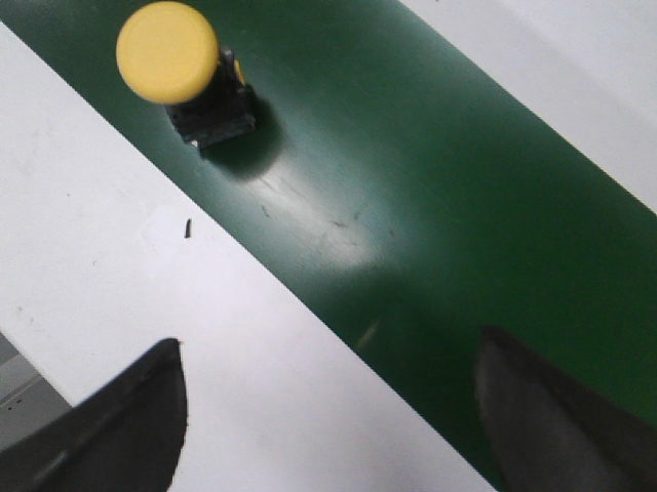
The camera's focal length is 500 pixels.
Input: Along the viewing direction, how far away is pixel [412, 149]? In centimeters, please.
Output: Approximately 25.7 centimeters.
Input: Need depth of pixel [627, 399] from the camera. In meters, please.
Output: Roughly 0.242 meters from the viewpoint.
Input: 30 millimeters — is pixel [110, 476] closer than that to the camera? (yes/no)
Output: No
